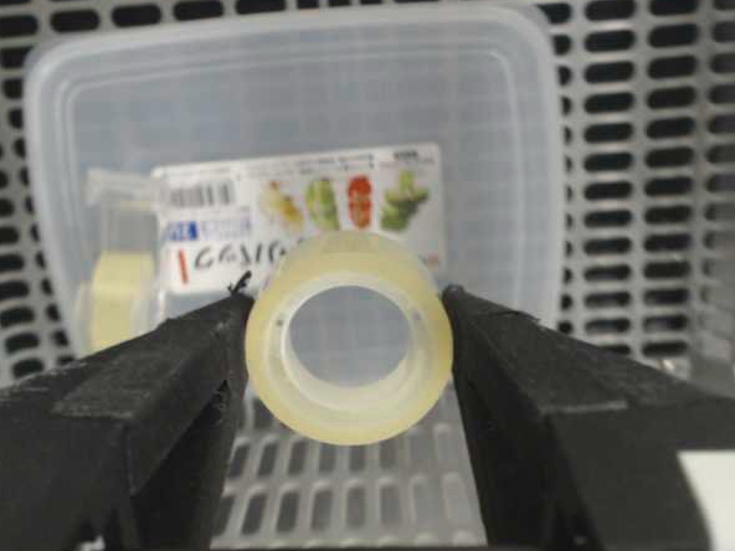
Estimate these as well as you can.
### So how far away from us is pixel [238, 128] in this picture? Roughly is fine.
About 311 mm

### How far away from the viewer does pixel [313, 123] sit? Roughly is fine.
About 310 mm

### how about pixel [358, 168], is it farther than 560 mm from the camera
No

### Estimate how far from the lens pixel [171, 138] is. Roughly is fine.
About 312 mm

